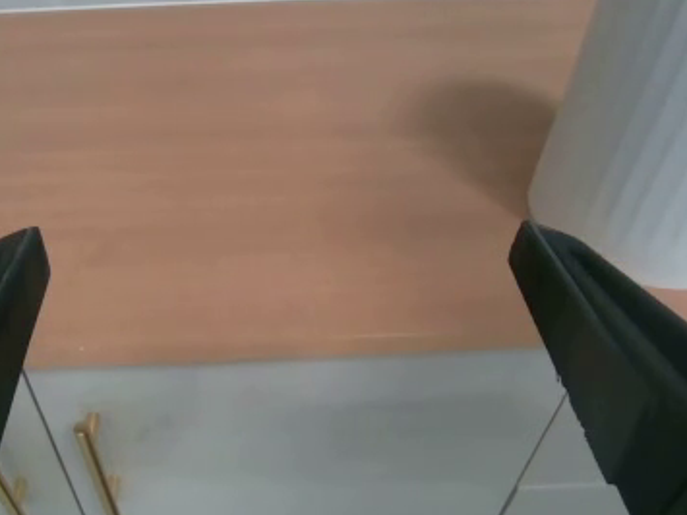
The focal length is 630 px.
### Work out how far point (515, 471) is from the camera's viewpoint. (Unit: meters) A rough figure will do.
0.61

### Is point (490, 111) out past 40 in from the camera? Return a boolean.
False

